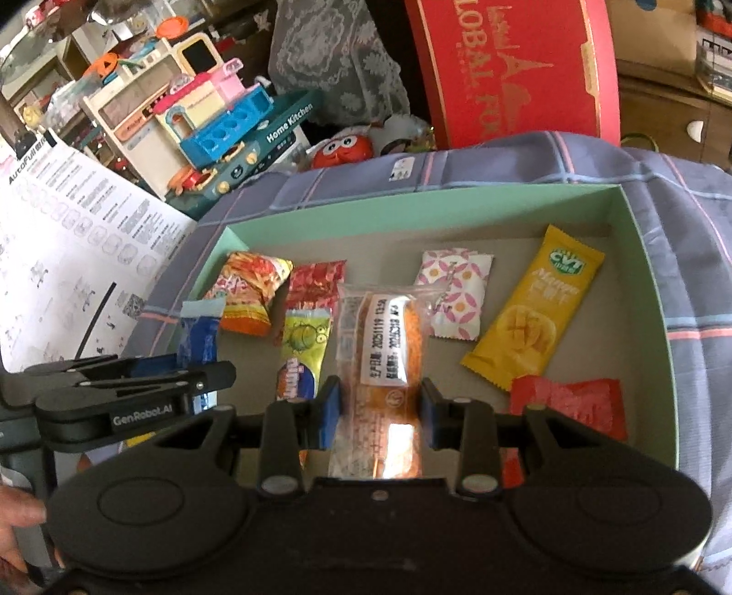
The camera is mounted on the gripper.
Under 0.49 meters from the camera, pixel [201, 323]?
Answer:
yes
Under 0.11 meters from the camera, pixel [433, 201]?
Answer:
no
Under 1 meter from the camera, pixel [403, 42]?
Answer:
yes
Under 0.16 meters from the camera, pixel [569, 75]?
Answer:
no
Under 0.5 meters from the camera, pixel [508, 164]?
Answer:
yes
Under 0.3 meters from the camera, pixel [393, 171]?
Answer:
no
